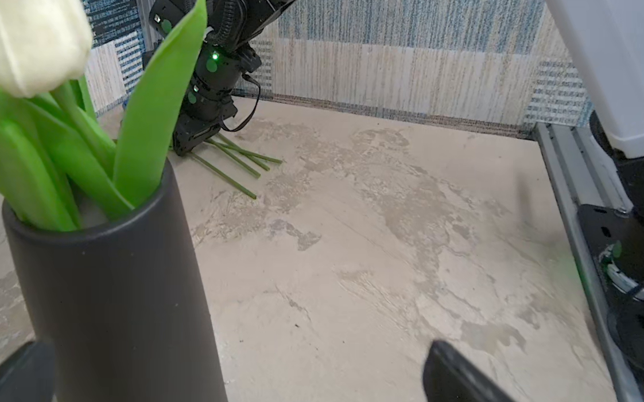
Measured in 3D, the distance from the spot at column 348, row 9 to the black vase at column 123, row 315 is 62.7 centimetres.
Measured in 3D, the distance from the spot at column 549, row 118 to the spot at column 449, row 352 is 67.4 centimetres.
The straight-line distance between the spot at column 1, row 106 and the spot at column 597, row 166 is 66.5 centimetres.
